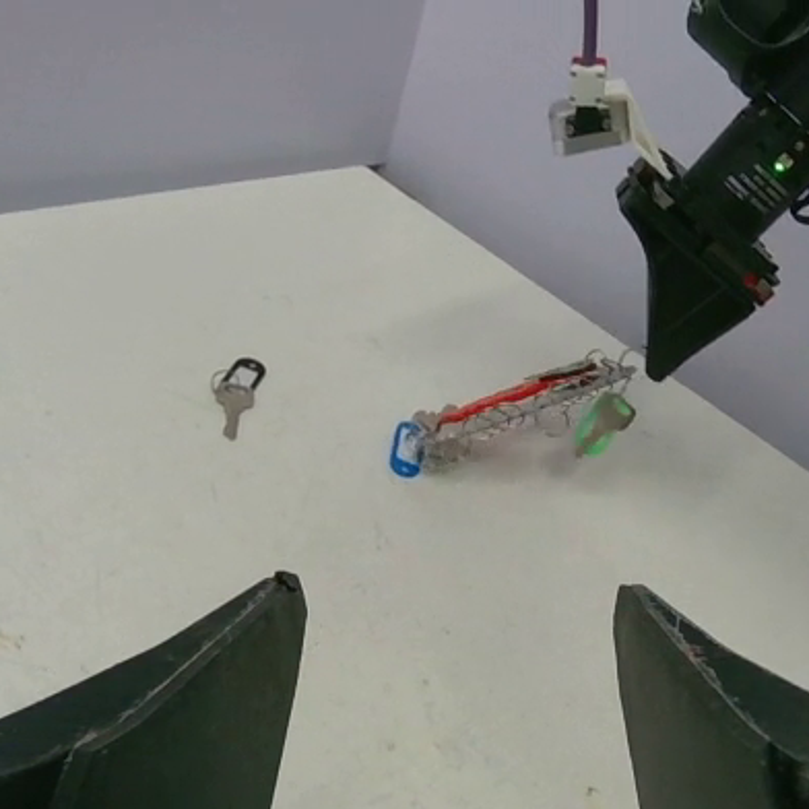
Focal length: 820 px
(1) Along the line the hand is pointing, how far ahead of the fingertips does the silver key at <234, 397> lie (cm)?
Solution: 31.4cm
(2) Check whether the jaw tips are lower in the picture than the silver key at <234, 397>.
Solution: yes
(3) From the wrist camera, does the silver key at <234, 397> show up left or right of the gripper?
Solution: left
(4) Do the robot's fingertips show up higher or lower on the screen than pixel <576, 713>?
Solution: higher
